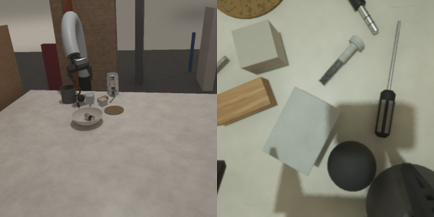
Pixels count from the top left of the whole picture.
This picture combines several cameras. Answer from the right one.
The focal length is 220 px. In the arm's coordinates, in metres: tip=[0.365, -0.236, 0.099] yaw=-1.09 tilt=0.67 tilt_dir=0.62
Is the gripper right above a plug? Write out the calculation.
Plug: pixel (359, 4)
Going straight down, the gripper lands at: (323, 143)
Gap right in the image ≈ 0.030 m
Gap up in the image ≈ 0.125 m
Image right, in the arm's axes = (cos(yaw), sin(yaw)) = (cos(-1.09), sin(-1.09)) = (0.462, -0.887)
Image up, in the arm's axes = (-sin(yaw), cos(yaw)) = (0.887, 0.462)
Move = gap right × image right + gap up × image up = 0.030 × (0.462, -0.887) + 0.125 × (0.887, 0.462) = (0.125, 0.031) m
Target = tip + move = (0.365, -0.236) + (0.125, 0.031) = (0.490, -0.205) m
Distance to move = √(0.125² + 0.031²) = 0.129 m
Lined up (within 0.02 m)? 0.129 ≥ 0.02, so no
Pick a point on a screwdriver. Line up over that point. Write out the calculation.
Screwdriver: pixel (387, 99)
Going straight down, the gripper lands at: (323, 143)
Gap right in the image ≈ 0.055 m
Gap up in the image ≈ 0.036 m
Image right, in the arm's axes = (cos(yaw), sin(yaw)) = (cos(-1.09), sin(-1.09)) = (0.462, -0.887)
Image up, in the arm's axes = (-sin(yaw), cos(yaw)) = (0.887, 0.462)
Move = gap right × image right + gap up × image up = 0.055 × (0.462, -0.887) + 0.036 × (0.887, 0.462) = (0.057, -0.032) m
Target = tip + move = (0.365, -0.236) + (0.057, -0.032) = (0.422, -0.268) m
Distance to move = √(0.057² + (-0.032)²) = 0.065 m
Lined up before moving (within 0.02 m)? 0.065 ≥ 0.02, so no
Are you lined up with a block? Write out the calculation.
Block: pixel (301, 131)
Going straight down, the gripper lands at: (323, 143)
Gap right in the image ≈ -0.018 m
Gap up in the image ≈ 0.009 m
Image right, in the arm's axes = (cos(yaw), sin(yaw)) = (cos(-1.09), sin(-1.09)) = (0.462, -0.887)
Image up, in the arm's axes = (-sin(yaw), cos(yaw)) = (0.887, 0.462)
Move = gap right × image right + gap up × image up = -0.018 × (0.462, -0.887) + 0.009 × (0.887, 0.462) = (0.000, 0.020) m
Target = tip + move = (0.365, -0.236) + (0.000, 0.020) = (0.365, -0.216) m
Distance to move = √(0.000² + 0.020²) = 0.02000 m
Lined up (within 0.02 m)? 0.02000 ≥ 0.02, so no
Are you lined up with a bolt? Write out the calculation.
Bolt: pixel (343, 58)
Going straight down, the gripper lands at: (323, 143)
Gap right in the image ≈ 0.016 m
Gap up in the image ≈ 0.075 m
Image right, in the arm's axes = (cos(yaw), sin(yaw)) = (cos(-1.09), sin(-1.09)) = (0.462, -0.887)
Image up, in the arm's axes = (-sin(yaw), cos(yaw)) = (0.887, 0.462)
Move = gap right × image right + gap up × image up = 0.016 × (0.462, -0.887) + 0.075 × (0.887, 0.462) = (0.074, 0.020) m
Target = tip + move = (0.365, -0.236) + (0.074, 0.020) = (0.439, -0.216) m
Distance to move = √(0.074² + 0.020²) = 0.077 m
Lined up (within 0.02 m)? 0.077 ≥ 0.02, so no
